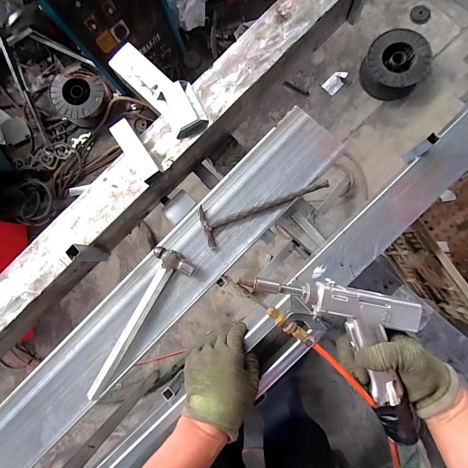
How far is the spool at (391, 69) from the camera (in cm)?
119.2
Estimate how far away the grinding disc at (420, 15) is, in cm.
123.5
